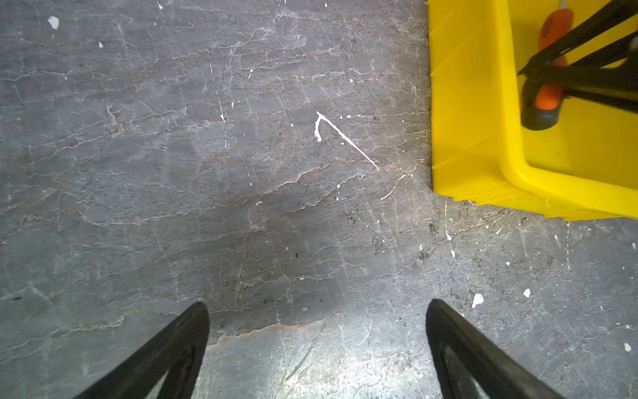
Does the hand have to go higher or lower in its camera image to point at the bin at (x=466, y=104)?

Shift up, then it points at the bin at (x=466, y=104).

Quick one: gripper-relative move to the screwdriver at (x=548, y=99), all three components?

To get to the screwdriver at (x=548, y=99): 17.0 centimeters right, 7.2 centimeters up and 10.9 centimeters forward.

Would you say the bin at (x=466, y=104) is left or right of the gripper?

Hmm, right.

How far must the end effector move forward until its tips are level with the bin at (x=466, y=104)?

Close to 11.4 centimeters.

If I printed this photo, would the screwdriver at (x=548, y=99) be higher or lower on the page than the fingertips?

In the photo, the screwdriver at (x=548, y=99) appears higher than the fingertips.

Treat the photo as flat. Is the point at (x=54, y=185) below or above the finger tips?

In the photo, the point at (x=54, y=185) is above the finger tips.

